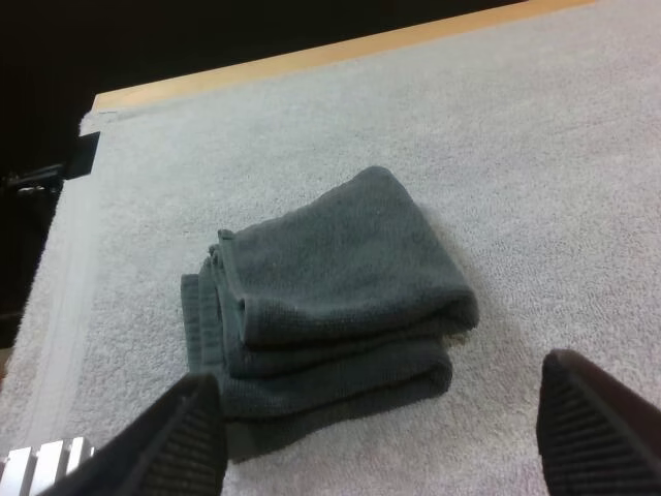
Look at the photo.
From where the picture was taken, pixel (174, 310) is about 412 mm away.
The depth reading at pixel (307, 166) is 498 mm.
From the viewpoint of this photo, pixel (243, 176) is 503 mm away.
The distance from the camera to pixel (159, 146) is 553 mm.
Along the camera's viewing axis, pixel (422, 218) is 366 mm out.
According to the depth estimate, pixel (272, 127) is 545 mm from the camera.
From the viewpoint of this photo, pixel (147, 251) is 457 mm away.
